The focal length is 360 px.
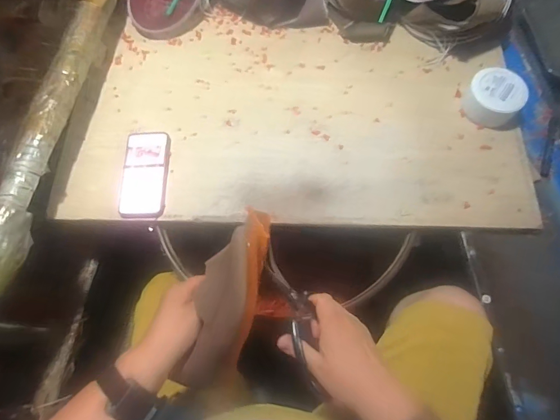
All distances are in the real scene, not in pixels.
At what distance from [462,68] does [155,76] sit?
650 mm

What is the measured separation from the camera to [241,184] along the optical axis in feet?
2.202

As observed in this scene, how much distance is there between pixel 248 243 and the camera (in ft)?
1.262

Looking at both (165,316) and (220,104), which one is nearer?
(165,316)

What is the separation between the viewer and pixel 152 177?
2.193ft

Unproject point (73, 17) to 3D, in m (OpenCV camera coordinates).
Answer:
(-0.399, -0.372, 0.713)

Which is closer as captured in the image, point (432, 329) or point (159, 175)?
point (432, 329)

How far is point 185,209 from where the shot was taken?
66.4 cm

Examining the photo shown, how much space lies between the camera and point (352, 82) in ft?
2.436

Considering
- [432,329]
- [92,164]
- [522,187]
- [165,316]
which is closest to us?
[165,316]

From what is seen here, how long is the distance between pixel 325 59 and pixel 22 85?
0.569m

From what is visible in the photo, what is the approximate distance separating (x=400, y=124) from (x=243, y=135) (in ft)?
1.028

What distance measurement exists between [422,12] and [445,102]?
19.3 cm

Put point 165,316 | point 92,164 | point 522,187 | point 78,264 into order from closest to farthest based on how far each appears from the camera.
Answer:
point 165,316
point 522,187
point 92,164
point 78,264

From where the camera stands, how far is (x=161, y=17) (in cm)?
79.9

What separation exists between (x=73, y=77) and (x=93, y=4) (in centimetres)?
16.5

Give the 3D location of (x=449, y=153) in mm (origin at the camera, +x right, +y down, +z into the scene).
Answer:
(332, -111, 691)

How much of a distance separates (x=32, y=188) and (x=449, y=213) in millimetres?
713

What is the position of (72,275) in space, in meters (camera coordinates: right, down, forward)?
(-0.444, 0.140, 0.790)

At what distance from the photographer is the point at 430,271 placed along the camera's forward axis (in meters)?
0.672

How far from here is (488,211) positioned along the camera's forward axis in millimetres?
635

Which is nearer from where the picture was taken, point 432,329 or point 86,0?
point 432,329

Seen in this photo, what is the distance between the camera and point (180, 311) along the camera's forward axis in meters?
0.429
